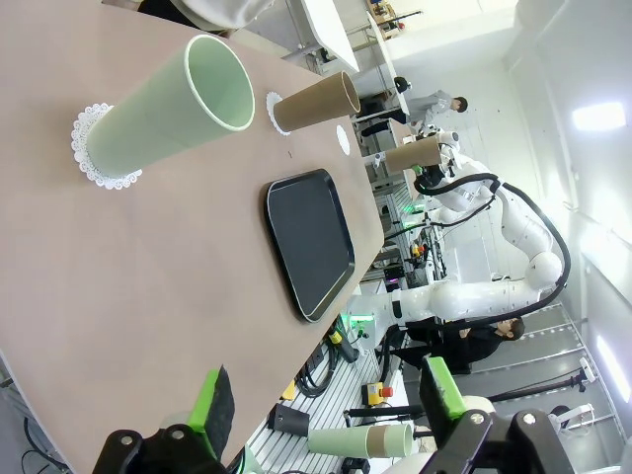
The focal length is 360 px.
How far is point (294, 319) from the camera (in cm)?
59.5
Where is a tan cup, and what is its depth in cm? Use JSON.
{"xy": [330, 99], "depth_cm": 61.9}
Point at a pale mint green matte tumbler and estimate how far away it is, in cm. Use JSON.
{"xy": [196, 101], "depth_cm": 22.9}
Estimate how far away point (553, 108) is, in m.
3.01
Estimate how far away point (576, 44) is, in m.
2.07
